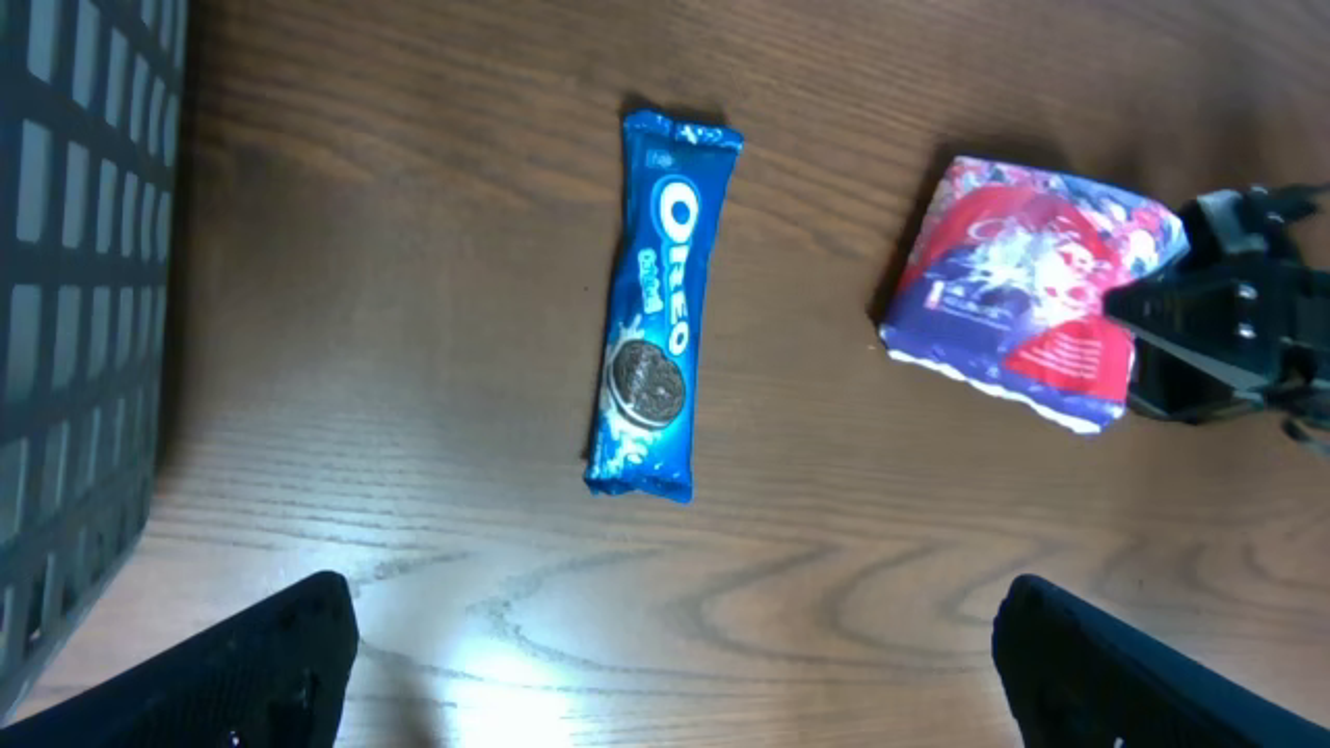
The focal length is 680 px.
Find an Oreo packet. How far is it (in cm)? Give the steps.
Pixel: (680, 154)
Edges: (642, 491), (684, 123)
Size in the image = sqrt((684 - 642)^2 + (491 - 123)^2) = 370 px
True size: about 19.4 cm
Distance from the camera = focal length * true size / size in the image = 680 * 19.4 / 370 = 35.7 cm
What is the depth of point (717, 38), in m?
0.369
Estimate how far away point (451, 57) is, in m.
0.327
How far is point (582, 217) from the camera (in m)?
0.355
